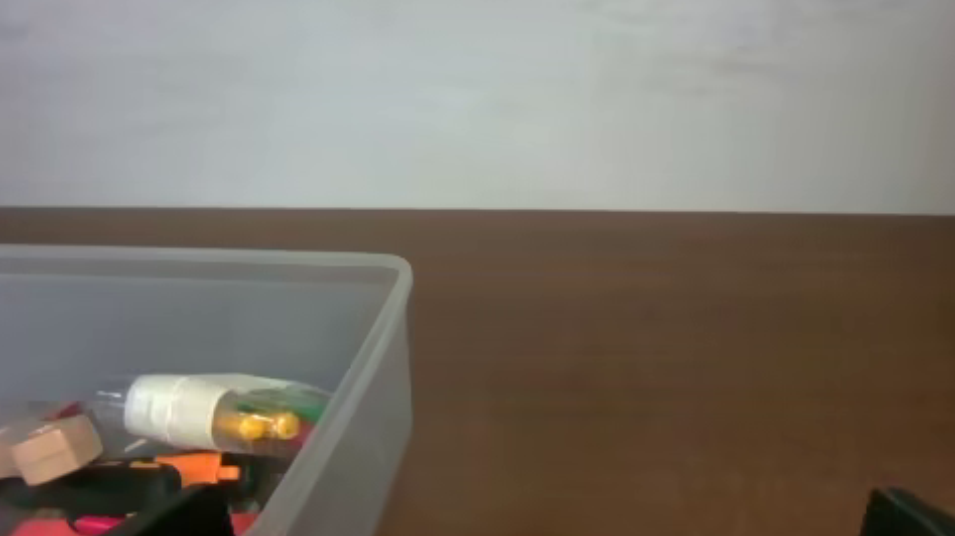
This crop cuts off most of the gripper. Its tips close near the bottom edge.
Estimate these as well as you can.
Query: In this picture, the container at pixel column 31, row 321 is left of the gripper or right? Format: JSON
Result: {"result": "left"}
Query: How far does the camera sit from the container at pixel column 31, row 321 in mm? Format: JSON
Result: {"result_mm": 364}
